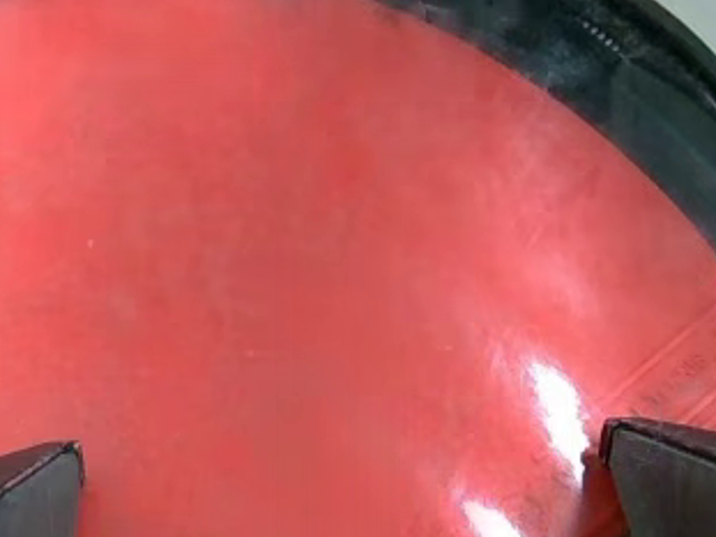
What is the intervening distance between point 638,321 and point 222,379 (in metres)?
0.053

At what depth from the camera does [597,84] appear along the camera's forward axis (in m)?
0.135

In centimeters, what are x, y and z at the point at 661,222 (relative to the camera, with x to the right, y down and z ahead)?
(4.0, -0.6, 12.7)

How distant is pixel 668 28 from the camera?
13.3cm

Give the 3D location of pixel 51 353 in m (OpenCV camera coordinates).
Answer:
(-0.040, 0.011, 0.114)

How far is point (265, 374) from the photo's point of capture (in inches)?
4.51

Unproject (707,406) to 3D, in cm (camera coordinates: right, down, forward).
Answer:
(4.2, 1.7, 11.3)

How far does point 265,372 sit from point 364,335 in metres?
0.014

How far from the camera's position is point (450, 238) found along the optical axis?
0.126 metres

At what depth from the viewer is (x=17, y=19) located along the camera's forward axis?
14.2 cm

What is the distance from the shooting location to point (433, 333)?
11.9 cm

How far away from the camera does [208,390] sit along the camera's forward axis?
0.371 feet

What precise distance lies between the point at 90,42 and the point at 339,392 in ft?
0.229

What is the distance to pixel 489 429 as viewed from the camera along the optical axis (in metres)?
0.112

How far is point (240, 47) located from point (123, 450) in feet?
0.219

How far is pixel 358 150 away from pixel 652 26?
0.043 meters

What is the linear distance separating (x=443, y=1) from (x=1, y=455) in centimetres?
9.0

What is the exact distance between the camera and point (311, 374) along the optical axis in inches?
4.52
